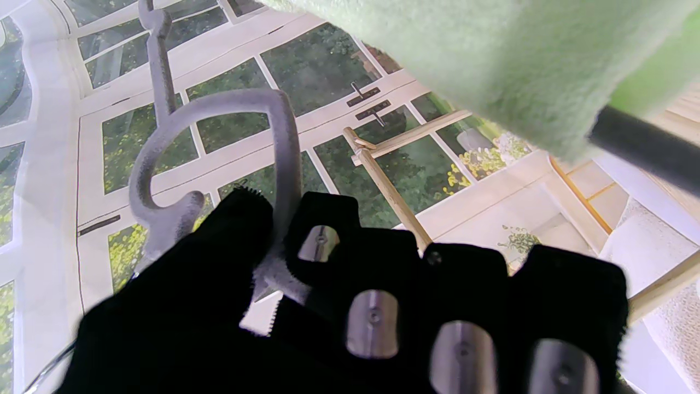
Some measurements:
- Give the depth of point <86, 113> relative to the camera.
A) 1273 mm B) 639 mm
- B
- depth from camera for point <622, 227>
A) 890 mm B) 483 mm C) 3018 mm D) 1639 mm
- B
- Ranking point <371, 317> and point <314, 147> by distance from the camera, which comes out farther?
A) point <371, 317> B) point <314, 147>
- B
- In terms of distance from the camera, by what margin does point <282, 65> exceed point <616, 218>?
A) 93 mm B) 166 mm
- B
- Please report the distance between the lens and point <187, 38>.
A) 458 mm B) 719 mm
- B
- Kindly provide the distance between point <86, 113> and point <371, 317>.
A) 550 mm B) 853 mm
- B
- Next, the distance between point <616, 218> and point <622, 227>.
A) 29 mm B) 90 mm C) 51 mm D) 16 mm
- D
